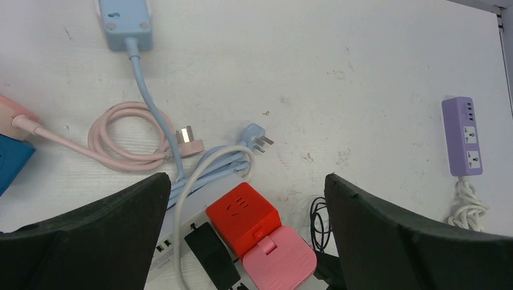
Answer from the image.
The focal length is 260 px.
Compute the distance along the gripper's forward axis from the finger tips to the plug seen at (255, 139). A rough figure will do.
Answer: The plug seen at (255, 139): 15 centimeters.
